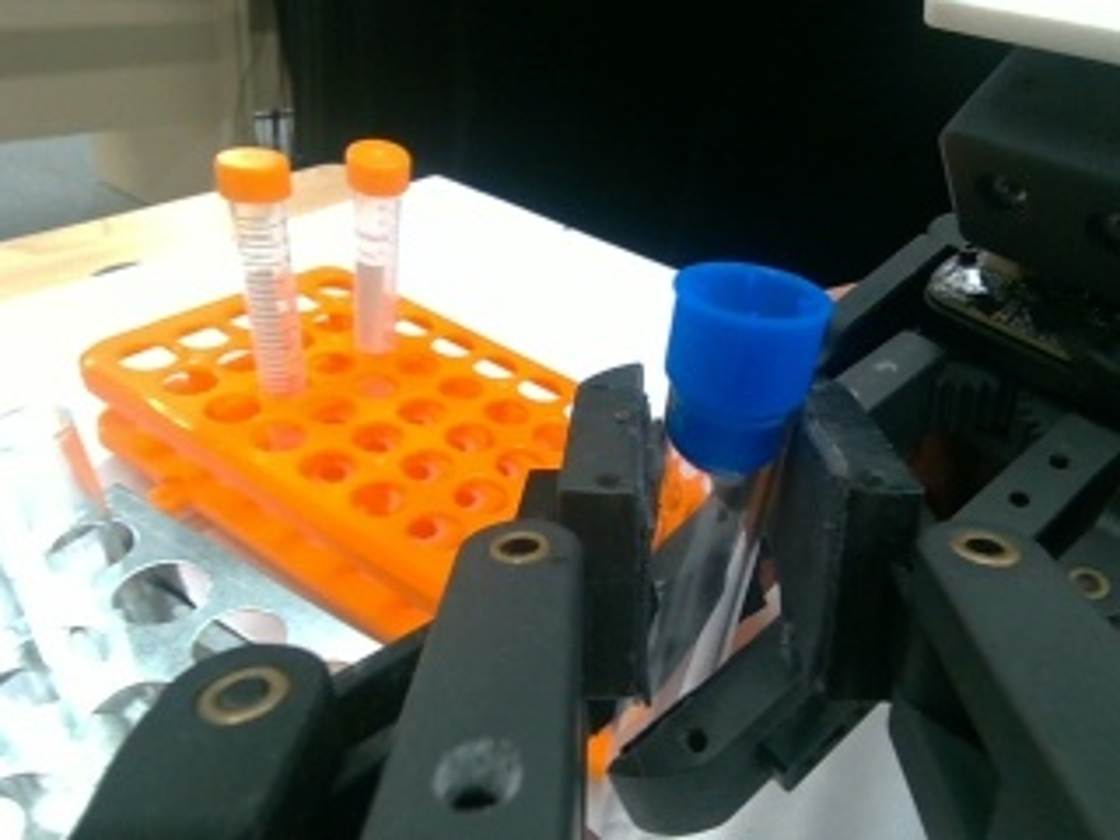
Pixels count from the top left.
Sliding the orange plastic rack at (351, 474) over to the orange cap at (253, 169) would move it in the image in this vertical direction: up.
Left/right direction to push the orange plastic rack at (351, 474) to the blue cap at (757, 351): right.
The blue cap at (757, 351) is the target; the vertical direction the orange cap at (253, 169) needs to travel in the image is down.
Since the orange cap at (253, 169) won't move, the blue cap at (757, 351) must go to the left in the image to meet it.
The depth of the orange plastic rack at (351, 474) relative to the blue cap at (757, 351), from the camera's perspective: farther.
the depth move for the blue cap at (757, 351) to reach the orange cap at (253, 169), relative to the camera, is farther
